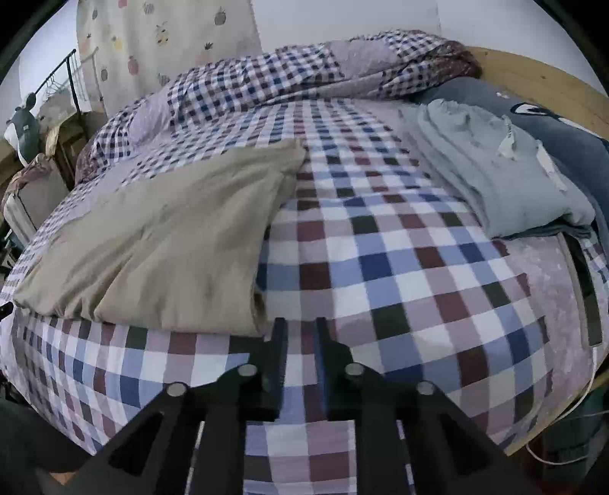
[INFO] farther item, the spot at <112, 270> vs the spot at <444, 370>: The spot at <112, 270>
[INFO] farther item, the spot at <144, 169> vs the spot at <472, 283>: The spot at <144, 169>
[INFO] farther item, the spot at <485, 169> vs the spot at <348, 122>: The spot at <348, 122>
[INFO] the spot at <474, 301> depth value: 14.4 cm
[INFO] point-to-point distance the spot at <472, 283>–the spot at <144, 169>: 70.3 cm
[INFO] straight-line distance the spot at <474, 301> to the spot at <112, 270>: 34.1 cm
